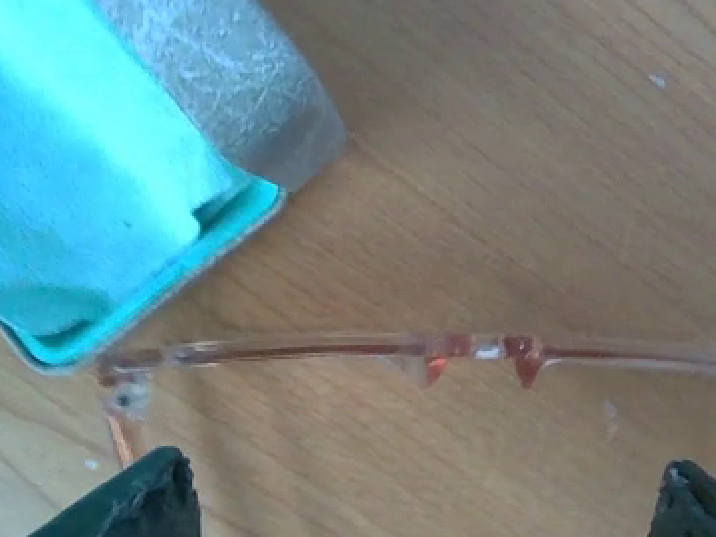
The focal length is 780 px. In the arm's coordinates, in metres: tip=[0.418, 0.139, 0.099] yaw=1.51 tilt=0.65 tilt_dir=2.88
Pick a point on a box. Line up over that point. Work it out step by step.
Box: pixel (139, 4)
Spot straight below the gripper: (376, 417)
Gap right in the picture ≈ -0.038 m
Gap up in the picture ≈ 0.061 m
Picture right, in the arm's axes = (cos(yaw), sin(yaw)) = (cos(1.51), sin(1.51)) = (0.061, 0.998)
Picture up, in the arm's axes = (-sin(yaw), cos(yaw)) = (-0.998, 0.061)
Move = gap right × picture right + gap up × picture up = -0.038 × (0.061, 0.998) + 0.061 × (-0.998, 0.061) = (-0.063, -0.034) m
Goal = tip + move = (0.418, 0.139) + (-0.063, -0.034) = (0.355, 0.105) m
Distance to move = √((-0.063)² + (-0.034)²) = 0.072 m
Lined up to begin with (within 0.02 m)? 0.072 ≥ 0.02, so no
